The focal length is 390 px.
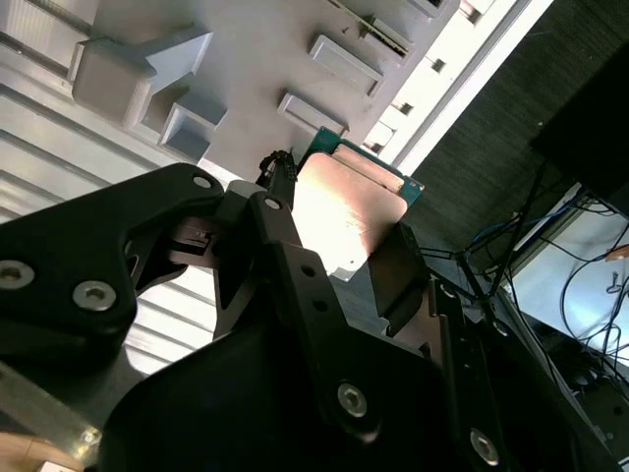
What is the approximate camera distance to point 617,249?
124.0 cm

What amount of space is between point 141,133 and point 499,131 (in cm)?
112.3

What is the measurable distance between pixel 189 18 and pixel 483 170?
1.154m

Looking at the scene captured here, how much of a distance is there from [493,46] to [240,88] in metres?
0.196

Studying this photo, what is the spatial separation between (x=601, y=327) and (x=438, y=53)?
1.596 m

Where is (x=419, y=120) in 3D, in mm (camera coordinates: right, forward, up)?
(88, 323, 93)

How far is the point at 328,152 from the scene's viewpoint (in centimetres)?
13.9

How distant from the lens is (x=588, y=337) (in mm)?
1475

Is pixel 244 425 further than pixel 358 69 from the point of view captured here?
No

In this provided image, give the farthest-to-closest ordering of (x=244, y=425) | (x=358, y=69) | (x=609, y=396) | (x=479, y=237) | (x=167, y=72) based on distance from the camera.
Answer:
(x=609, y=396) → (x=479, y=237) → (x=358, y=69) → (x=167, y=72) → (x=244, y=425)

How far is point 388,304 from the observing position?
13.5cm

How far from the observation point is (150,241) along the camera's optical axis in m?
0.093

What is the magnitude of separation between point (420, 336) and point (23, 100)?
366 millimetres

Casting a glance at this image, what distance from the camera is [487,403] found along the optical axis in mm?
79

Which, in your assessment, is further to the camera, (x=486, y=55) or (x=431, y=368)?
(x=486, y=55)

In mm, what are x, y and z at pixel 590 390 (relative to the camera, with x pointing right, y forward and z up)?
(1191, 1655, -679)

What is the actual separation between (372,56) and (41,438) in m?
0.294

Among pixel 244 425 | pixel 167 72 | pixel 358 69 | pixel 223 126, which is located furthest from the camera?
pixel 223 126

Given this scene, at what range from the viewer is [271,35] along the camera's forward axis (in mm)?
284

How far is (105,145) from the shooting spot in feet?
1.100

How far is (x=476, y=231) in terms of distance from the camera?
1.370 m

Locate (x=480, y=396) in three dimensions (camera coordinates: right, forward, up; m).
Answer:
(0.035, 0.080, -0.034)

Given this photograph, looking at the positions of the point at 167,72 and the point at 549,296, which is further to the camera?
the point at 549,296
